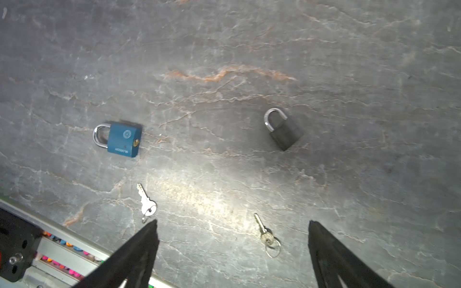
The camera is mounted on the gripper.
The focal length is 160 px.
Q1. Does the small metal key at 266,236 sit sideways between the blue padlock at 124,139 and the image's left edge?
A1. No.

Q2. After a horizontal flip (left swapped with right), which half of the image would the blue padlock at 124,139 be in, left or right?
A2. Right.

